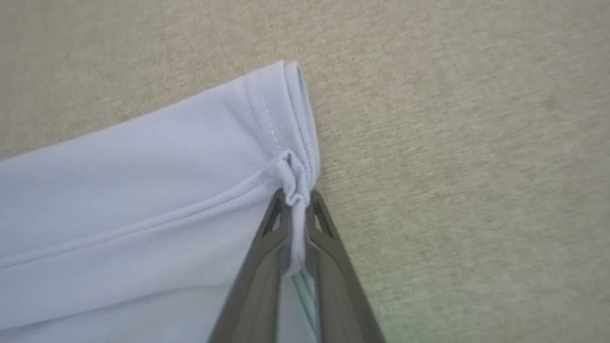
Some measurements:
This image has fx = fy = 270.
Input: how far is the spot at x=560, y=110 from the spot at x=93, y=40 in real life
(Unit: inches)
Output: approx. 9.6 inches
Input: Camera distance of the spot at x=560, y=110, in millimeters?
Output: approx. 119 millimeters
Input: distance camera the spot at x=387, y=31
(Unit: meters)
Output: approx. 0.135 meters
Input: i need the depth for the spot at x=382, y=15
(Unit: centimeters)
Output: approx. 13.7 centimeters
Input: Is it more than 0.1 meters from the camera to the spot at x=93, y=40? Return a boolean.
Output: true
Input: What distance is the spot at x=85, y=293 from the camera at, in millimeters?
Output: approx. 119 millimeters
